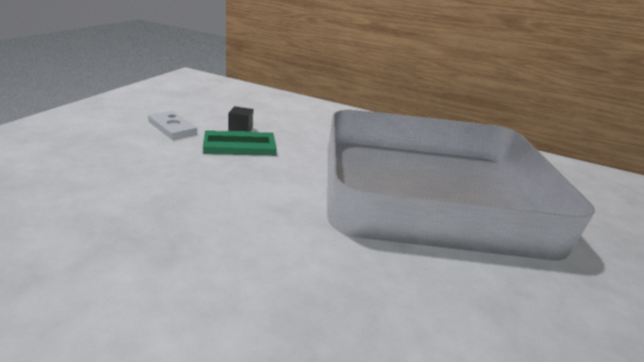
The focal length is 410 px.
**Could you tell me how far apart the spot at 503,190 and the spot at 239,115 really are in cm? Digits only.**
43

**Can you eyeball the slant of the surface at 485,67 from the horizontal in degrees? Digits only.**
90

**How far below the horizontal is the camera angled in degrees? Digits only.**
29

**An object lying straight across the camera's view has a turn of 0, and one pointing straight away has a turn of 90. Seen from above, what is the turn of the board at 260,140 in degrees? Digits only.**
10

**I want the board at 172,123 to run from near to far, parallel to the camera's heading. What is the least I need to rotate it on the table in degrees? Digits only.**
48

